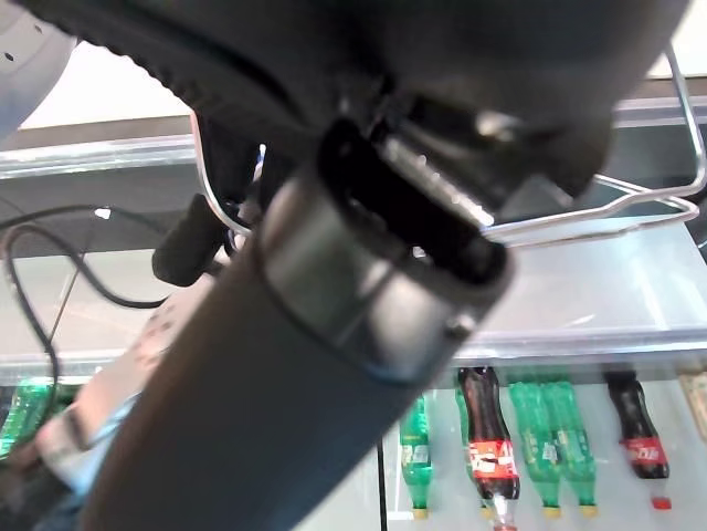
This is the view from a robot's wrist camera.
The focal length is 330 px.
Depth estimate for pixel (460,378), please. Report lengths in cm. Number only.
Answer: 50
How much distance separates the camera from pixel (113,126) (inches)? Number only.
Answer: 28
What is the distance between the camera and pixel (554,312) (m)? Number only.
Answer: 0.68
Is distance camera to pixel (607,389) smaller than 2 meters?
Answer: Yes.
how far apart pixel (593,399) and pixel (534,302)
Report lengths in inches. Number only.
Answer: 9
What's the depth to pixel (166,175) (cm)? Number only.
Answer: 69
